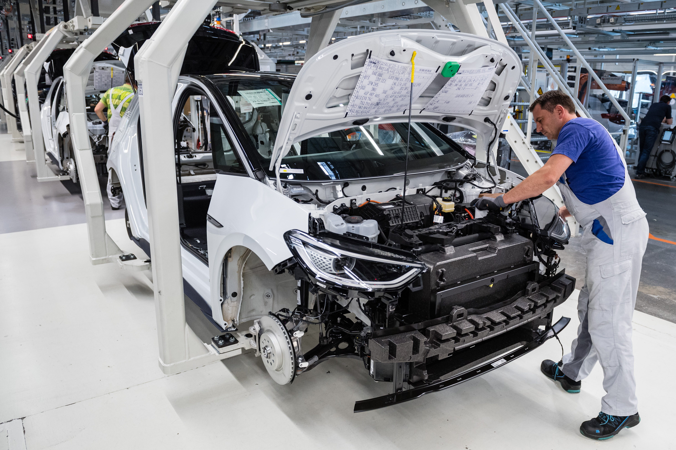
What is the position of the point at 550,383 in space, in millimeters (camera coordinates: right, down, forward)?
(1223, 916, 2826)

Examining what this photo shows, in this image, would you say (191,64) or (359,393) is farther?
(191,64)

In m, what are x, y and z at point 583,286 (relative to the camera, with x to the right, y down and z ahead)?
(1.68, 0.42, 3.36)

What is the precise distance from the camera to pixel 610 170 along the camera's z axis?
231 centimetres

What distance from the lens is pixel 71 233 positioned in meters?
5.38

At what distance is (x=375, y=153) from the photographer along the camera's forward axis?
2928mm

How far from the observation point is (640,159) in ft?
32.3

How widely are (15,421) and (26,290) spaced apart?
182 centimetres

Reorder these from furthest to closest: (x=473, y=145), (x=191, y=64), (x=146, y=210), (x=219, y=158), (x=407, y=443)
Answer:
1. (x=473, y=145)
2. (x=191, y=64)
3. (x=146, y=210)
4. (x=219, y=158)
5. (x=407, y=443)

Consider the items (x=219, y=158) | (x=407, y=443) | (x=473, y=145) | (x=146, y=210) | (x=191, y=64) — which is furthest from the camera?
(x=473, y=145)

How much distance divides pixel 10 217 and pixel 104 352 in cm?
399

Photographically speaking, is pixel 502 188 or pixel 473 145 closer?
pixel 502 188

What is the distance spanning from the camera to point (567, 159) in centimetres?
230

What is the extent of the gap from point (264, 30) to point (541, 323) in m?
12.8

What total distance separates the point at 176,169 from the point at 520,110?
302 inches

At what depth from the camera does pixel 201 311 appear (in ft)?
11.8

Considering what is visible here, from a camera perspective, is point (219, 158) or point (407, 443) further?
point (219, 158)

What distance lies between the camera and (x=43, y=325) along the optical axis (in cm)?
337

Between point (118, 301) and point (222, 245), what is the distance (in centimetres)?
172

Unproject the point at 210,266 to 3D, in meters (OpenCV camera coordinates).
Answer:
(-0.70, 0.23, 2.69)

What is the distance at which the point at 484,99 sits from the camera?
9.35 feet

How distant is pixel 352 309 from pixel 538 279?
1.04m

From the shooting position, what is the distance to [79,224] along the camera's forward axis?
5.73 meters
